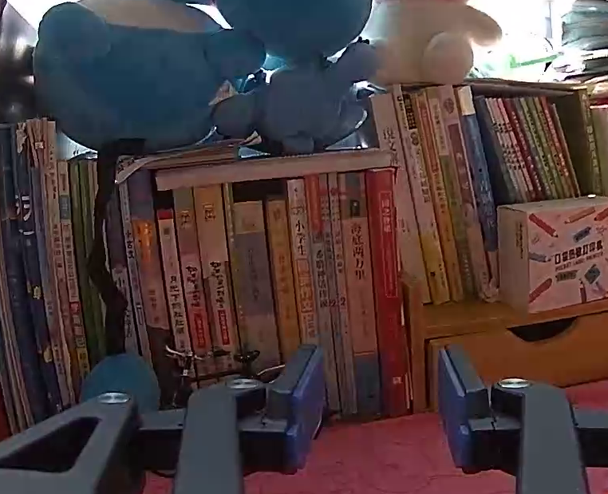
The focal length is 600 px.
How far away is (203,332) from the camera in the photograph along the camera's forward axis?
0.514 m

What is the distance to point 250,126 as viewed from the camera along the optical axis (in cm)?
50.5

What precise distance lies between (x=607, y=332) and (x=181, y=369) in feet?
1.304

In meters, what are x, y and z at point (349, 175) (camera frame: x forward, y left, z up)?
(0.509, -0.039, 0.061)

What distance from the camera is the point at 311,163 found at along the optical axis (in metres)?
0.489

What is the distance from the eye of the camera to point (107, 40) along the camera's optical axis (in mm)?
429

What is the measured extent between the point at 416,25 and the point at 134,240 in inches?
12.92

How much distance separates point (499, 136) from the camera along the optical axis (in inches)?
21.86

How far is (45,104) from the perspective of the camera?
460 mm

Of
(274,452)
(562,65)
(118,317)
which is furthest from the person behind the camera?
(562,65)

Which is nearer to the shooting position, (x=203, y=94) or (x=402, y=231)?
(x=203, y=94)

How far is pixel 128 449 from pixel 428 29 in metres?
0.528

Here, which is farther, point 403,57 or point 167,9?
point 403,57

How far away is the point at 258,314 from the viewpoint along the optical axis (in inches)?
21.04

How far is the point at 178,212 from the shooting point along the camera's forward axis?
0.495m

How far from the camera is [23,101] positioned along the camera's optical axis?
1.537 ft

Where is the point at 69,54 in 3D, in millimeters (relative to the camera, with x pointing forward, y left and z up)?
(418, 184, 144)

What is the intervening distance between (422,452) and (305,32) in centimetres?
36.2

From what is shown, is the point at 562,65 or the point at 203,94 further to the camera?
the point at 562,65

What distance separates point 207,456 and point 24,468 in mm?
30

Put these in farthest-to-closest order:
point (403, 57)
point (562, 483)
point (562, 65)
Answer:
point (562, 65)
point (403, 57)
point (562, 483)

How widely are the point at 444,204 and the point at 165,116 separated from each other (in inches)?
10.63

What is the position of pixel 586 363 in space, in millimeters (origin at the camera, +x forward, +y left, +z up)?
(519, -268, -116)
